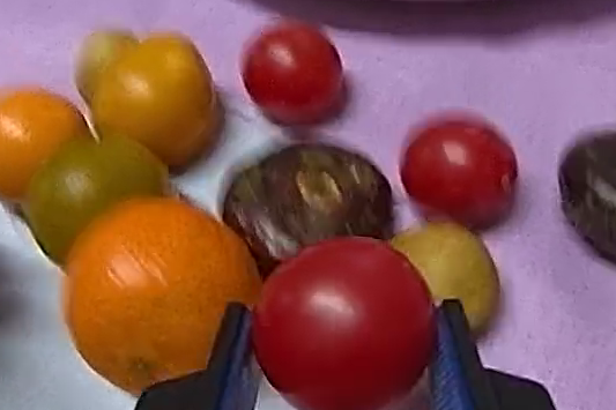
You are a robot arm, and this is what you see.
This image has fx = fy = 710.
**Question:** Suppose a robot drags the small orange fruit at (157, 273) a little to the left. Relative to the image, is that away from the centre or toward the centre?
**Answer:** away from the centre

**Question:** Should I tell a person facing the camera to turn to their left from the small orange fruit at (157, 273) to find the red fruit at (343, 325)?
**Answer:** yes

